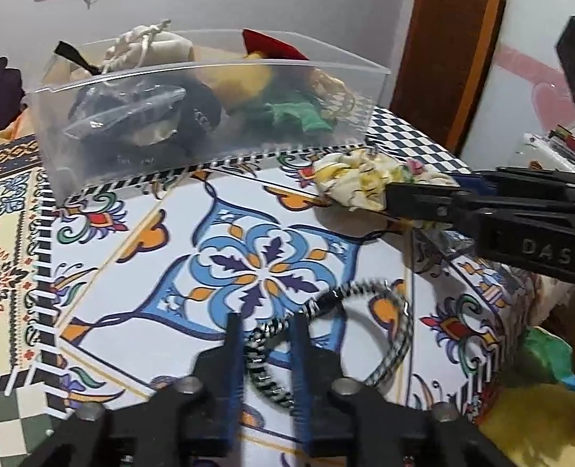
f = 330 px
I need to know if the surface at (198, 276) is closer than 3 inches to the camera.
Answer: no
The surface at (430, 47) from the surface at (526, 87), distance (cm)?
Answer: 111.3
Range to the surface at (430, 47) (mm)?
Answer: 1804
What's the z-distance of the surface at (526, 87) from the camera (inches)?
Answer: 36.7
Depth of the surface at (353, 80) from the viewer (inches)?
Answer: 8.7
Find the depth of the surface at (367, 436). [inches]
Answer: 2.3
